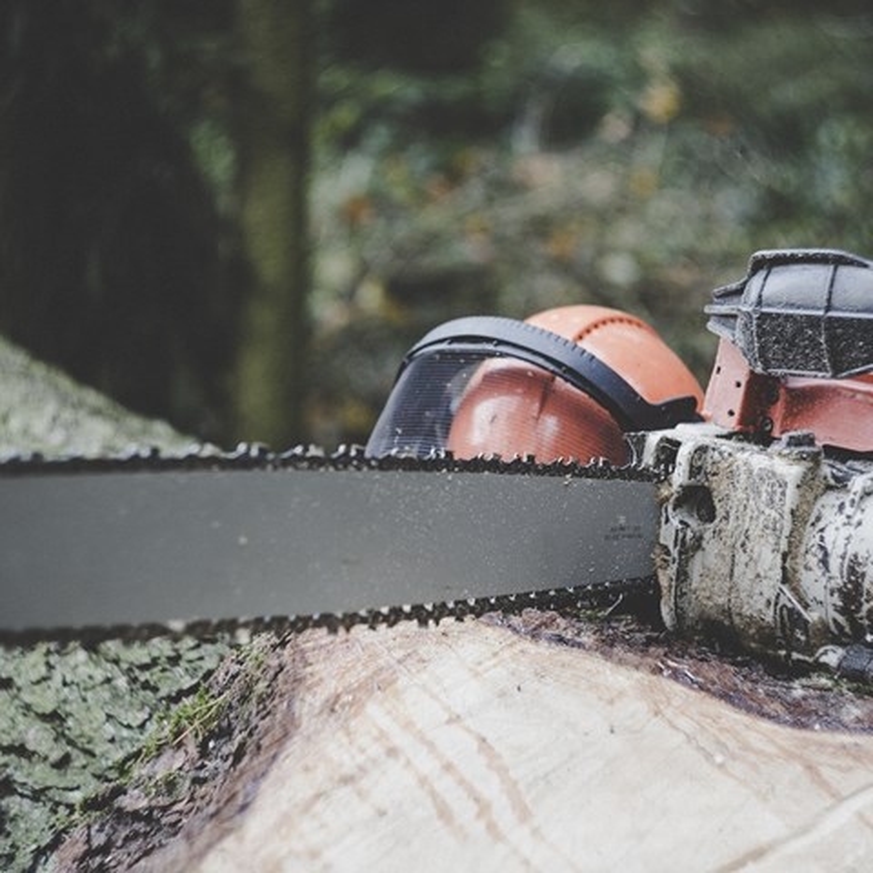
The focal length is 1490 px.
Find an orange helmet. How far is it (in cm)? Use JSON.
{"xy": [535, 390], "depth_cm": 135.0}
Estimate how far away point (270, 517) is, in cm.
110.9
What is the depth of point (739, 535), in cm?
119.7
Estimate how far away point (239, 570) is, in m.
1.102
